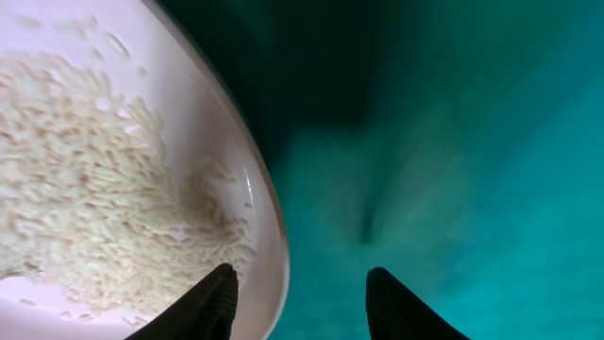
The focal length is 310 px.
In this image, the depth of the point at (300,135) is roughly 9 cm.
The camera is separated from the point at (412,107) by 8 cm.
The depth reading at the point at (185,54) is 7 cm.
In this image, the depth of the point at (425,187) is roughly 9 cm.
